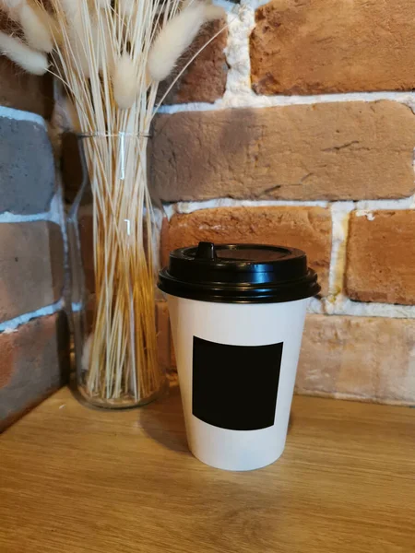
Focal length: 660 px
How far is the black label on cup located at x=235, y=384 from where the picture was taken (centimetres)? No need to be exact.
37 centimetres

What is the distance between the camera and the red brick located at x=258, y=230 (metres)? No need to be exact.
0.46 metres

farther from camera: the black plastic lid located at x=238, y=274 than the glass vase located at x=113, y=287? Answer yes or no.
no

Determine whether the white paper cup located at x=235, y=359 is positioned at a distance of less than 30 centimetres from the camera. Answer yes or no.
no

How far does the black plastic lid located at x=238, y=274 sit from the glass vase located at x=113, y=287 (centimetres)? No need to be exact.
11 centimetres

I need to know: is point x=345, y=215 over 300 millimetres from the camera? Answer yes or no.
yes

